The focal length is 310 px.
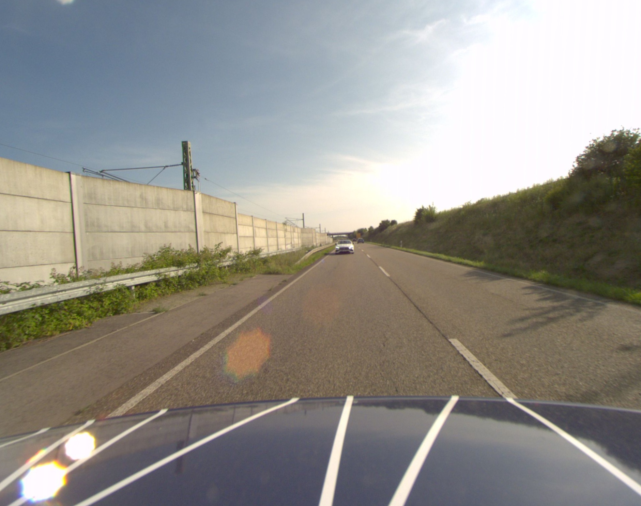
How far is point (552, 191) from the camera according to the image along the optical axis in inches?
648

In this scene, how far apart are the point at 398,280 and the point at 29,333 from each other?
8.98 m

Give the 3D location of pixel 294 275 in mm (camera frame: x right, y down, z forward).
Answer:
(-1099, 1028, 14457)

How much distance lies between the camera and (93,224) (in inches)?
470

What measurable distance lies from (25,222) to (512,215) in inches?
955

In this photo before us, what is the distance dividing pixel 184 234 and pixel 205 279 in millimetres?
5466

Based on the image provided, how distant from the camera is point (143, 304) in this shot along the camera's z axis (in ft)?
27.9

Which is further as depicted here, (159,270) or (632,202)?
(632,202)

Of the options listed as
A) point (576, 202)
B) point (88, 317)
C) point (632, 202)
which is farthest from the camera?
point (576, 202)

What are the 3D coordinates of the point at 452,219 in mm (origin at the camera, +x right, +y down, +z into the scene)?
(15359, -3859, 34105)

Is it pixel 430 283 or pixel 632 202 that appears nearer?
pixel 430 283

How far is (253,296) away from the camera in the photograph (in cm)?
946

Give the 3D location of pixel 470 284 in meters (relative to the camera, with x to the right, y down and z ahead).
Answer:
(4.51, 0.93, 8.83)

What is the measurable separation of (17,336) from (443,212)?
4405 centimetres

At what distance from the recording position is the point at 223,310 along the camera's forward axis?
7816 mm

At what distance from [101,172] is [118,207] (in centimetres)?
860

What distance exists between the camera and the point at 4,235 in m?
9.30

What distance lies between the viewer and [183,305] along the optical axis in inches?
323

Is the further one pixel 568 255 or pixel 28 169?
pixel 568 255

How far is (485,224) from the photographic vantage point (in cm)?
2394

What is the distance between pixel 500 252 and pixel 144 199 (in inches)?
689

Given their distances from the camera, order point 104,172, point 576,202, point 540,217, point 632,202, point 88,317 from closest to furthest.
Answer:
point 88,317, point 632,202, point 576,202, point 540,217, point 104,172

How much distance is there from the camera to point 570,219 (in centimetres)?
1335
